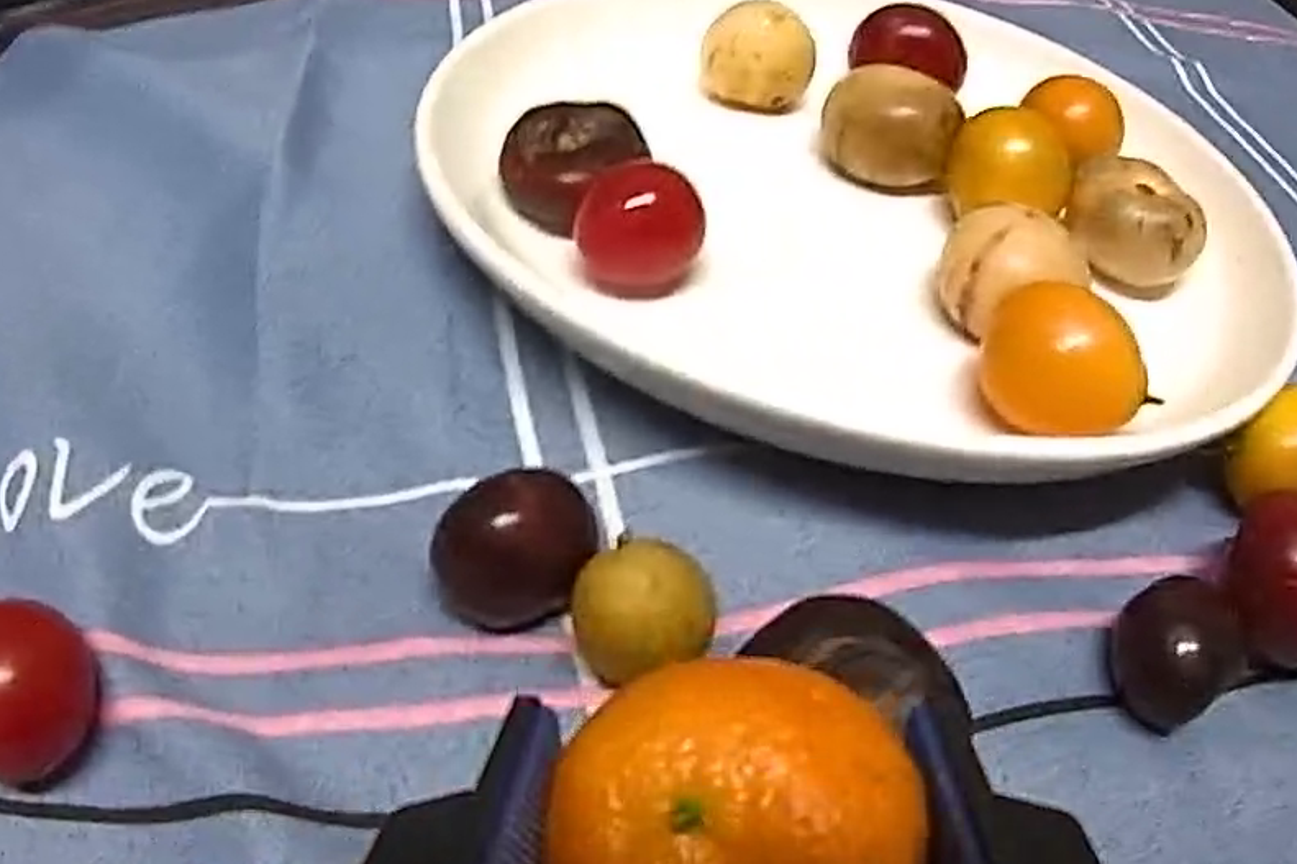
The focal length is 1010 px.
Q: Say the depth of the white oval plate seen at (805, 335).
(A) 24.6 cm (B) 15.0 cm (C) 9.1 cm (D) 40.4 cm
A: A
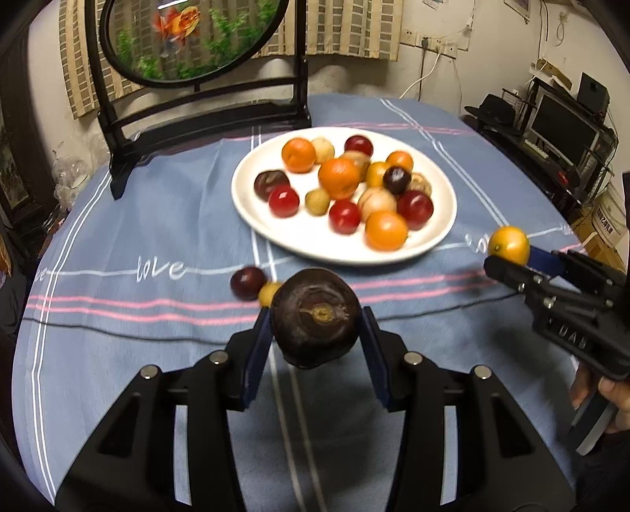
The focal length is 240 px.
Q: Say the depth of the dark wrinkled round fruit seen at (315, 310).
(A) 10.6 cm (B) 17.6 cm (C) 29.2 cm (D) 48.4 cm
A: A
